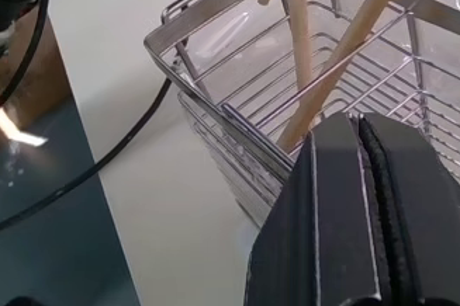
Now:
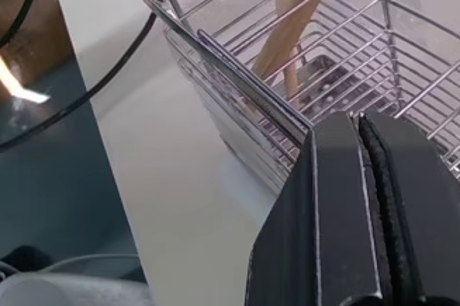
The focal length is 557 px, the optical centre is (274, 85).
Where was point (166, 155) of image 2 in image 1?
[177, 218]
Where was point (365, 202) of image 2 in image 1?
on the gripper
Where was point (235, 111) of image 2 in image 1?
[258, 182]
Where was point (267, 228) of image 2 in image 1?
on the gripper
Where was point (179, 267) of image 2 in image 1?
out of view
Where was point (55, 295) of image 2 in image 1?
out of view
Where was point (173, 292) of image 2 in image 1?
out of view
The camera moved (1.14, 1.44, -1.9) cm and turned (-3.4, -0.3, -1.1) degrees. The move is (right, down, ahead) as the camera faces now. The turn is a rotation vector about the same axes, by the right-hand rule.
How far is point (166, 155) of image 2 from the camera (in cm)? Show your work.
Match in image 1: (177, 218)
Lens distortion: small
With the camera's turn undone = (177, 218) rotated by (3.4, 0.3, 1.1) degrees = (179, 182)
Disparity in y = 182 - 155 = 27 px
Pixels from centre = 182 - 85 = 97 px
Depth = (focal length · move down - pixels from centre · move ahead) / disparity = (557 · 1.44 - 97 · (-1.9)) / 27 = (802.08 - (-184.3)) / 27 = 986.38 / 27 = 36.5 cm
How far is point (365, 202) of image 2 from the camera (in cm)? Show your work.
Match in image 1: it moves with the camera, so can't triangulate
Depth ≈ 6.9 cm
